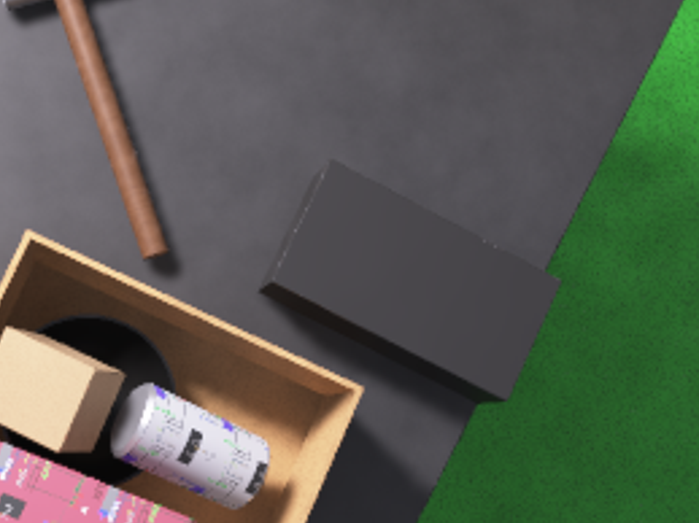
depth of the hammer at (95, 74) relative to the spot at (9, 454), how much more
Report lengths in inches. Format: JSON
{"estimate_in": 7.3}
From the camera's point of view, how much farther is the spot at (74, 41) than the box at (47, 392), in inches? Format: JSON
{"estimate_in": 6.1}
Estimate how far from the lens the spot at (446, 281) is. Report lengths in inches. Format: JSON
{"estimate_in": 39.3}
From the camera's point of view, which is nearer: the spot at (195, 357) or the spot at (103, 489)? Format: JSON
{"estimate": "spot at (103, 489)"}
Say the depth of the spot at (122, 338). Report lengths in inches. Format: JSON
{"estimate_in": 38.0}
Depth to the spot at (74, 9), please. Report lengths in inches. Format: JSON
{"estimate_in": 39.6}
